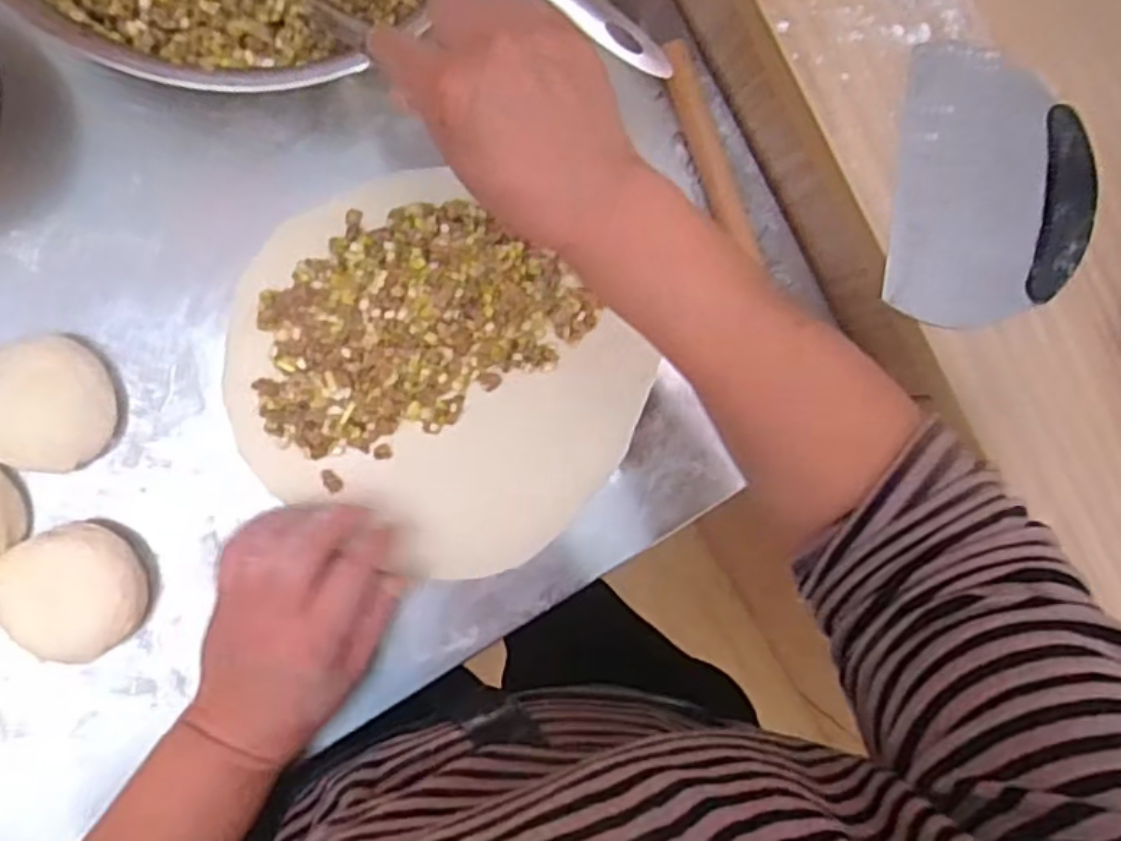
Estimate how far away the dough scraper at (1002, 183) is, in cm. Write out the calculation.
Edges: (963, 42), (963, 329)
Real span ≈ 16.2 cm
Span in the image = 329 - 42 = 287 px
Focal length ≈ 810 px
Depth = focal length × real span / span in the image = 810 × 16.2 / 287 = 45.7 cm
